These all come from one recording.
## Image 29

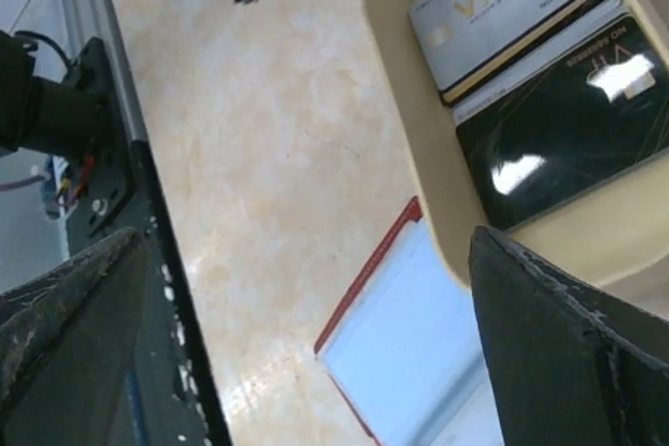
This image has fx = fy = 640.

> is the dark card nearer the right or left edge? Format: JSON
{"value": "right"}
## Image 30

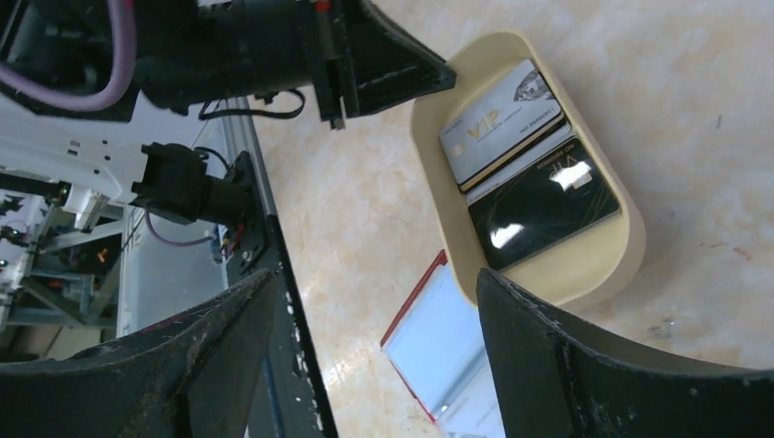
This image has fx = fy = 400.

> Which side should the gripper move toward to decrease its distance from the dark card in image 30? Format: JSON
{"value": "right"}
